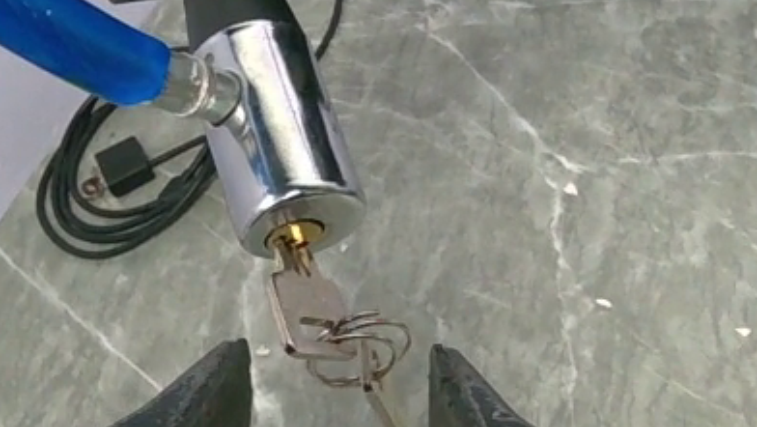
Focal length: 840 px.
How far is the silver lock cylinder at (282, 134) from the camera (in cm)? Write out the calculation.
True span ~ 2.4 cm
Edges: (212, 158), (335, 117)
Span in the image = sqrt((335 - 212)**2 + (158 - 117)**2) = 130 px
Depth = focal length * true span / span in the image = 840 * 2.4 / 130 = 15.5 cm
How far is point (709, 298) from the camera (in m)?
0.409
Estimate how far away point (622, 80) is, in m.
0.498
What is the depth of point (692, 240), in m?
0.429
